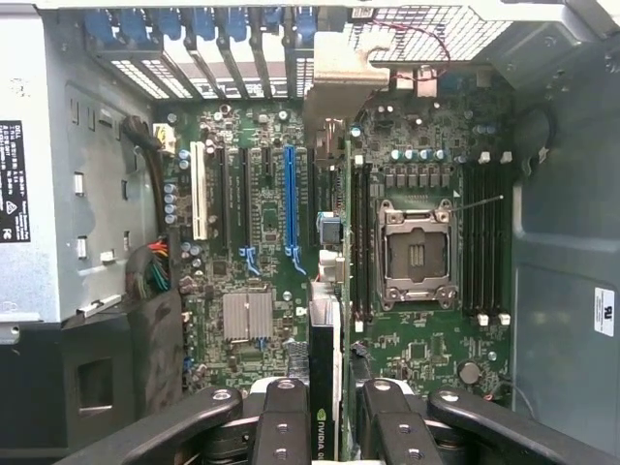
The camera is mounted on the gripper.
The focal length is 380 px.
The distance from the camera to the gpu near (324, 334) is 12 cm.
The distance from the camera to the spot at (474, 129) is 35 cm.
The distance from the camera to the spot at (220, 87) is 31 cm.
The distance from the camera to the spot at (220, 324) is 35 cm.
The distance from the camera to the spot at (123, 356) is 23 cm.
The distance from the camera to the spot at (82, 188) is 23 cm.
